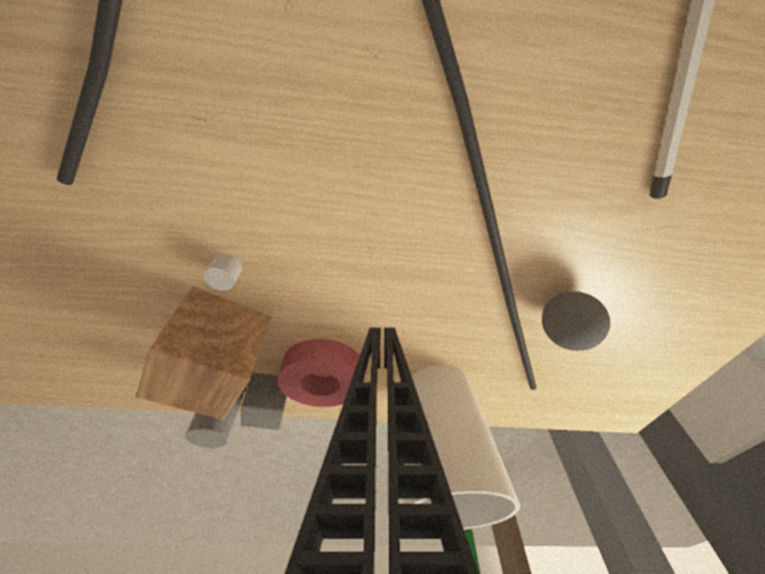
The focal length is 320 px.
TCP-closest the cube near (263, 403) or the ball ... the ball
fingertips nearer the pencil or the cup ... the cup
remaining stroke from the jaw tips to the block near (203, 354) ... 1.4 inches
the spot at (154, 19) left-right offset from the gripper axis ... 3.6 inches to the left
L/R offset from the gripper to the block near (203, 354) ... 4.1 inches to the left
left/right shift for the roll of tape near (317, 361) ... 1.9 inches to the left
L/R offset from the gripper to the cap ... 3.7 inches to the left
